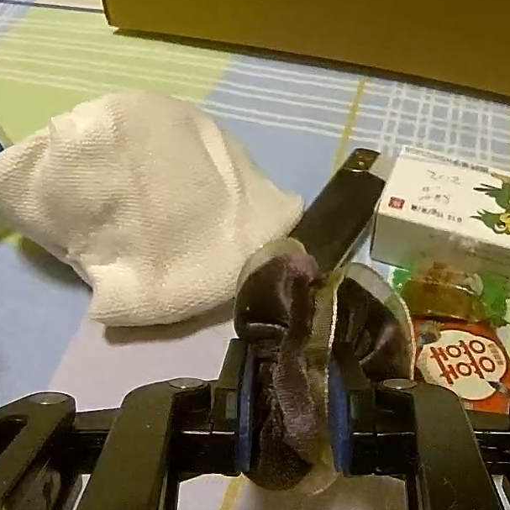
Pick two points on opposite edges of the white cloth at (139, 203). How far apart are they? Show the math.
Actual size ≈ 7.1 cm
Edges: (70, 264), (222, 131)
Size in the image = √((222 − 70)² + (264 − 131)²) = 202 px
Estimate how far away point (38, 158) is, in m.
0.198
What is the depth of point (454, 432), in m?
0.080
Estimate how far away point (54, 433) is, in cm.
7.8
